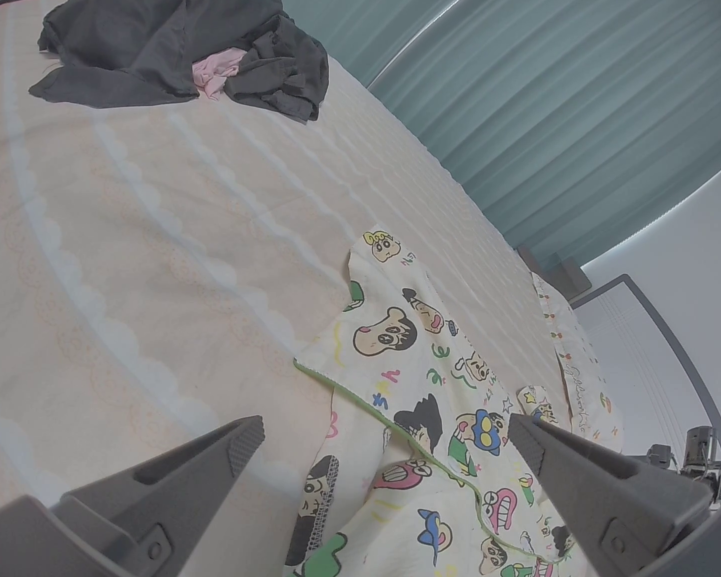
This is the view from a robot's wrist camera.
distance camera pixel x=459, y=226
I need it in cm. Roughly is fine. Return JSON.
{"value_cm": 63}
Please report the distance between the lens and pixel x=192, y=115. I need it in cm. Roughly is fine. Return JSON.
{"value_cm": 22}
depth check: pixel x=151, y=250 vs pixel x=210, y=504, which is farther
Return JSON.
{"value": "pixel x=151, y=250"}
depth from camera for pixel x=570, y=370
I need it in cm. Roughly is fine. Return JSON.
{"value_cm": 59}
